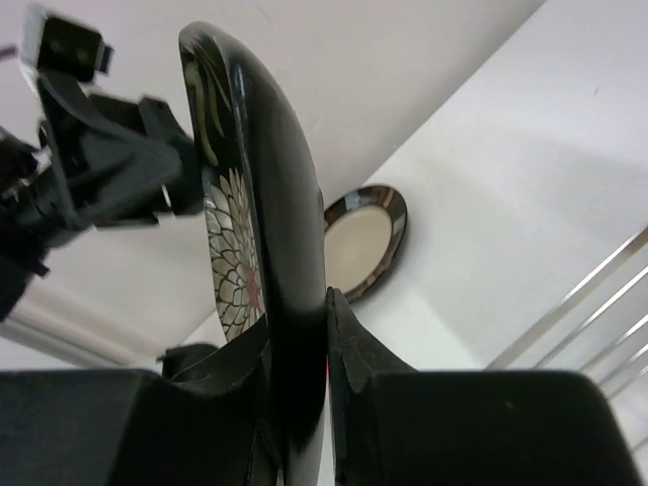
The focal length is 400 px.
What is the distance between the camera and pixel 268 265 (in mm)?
93

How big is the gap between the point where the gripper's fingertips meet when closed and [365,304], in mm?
383

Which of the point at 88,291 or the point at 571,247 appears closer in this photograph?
the point at 571,247

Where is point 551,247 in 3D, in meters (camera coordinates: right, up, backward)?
(0.220, -0.002, -0.388)

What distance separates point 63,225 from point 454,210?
420mm

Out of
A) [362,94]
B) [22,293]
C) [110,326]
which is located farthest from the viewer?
[110,326]

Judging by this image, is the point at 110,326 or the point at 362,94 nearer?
the point at 362,94

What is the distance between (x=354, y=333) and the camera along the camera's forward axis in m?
0.100

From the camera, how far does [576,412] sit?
1.24 inches

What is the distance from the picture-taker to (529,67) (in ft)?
1.840

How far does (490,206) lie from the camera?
47.0cm

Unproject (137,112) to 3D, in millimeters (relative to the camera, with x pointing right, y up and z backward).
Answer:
(-147, 103, -308)

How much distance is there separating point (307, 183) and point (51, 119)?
0.222m

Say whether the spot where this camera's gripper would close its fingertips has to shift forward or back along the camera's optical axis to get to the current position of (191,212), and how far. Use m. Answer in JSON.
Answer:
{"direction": "forward", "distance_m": 0.161}

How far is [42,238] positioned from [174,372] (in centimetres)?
20.9

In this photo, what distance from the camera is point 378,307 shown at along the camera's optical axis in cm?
50.4

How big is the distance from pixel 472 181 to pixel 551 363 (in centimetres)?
25.7

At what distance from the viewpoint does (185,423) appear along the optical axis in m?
0.043

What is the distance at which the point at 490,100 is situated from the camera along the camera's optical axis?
1.901 ft

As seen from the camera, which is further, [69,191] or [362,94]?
[362,94]

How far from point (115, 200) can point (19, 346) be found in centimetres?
66.5

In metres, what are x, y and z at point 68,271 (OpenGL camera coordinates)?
(-0.451, -0.045, -0.694)

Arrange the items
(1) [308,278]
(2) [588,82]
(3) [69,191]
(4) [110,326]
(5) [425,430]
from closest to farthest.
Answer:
(5) [425,430]
(1) [308,278]
(3) [69,191]
(2) [588,82]
(4) [110,326]

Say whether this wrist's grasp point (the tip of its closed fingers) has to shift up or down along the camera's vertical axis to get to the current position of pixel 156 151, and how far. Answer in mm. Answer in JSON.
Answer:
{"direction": "up", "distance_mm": 74}

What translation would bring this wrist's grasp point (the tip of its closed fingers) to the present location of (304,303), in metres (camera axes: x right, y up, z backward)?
(0.000, 0.004, 0.045)

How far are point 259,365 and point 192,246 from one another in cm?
69.0

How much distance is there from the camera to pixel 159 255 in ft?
2.375
